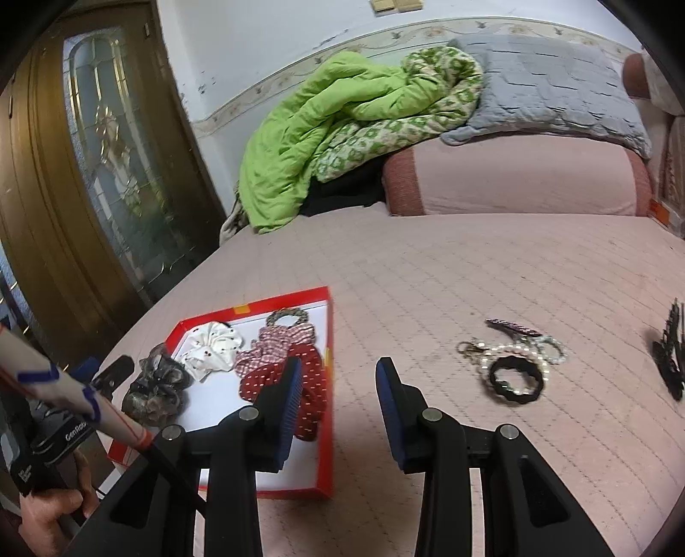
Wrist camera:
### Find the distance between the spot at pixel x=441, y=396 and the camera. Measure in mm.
Maybe 202 millimetres.

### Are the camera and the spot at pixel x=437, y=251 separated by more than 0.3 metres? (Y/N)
Y

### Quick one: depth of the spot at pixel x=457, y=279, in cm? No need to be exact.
The camera is 33 centimetres from the spot at pixel x=457, y=279.

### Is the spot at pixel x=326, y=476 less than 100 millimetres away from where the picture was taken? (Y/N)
N

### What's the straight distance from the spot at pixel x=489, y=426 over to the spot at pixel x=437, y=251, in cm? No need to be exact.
approx 31 centimetres

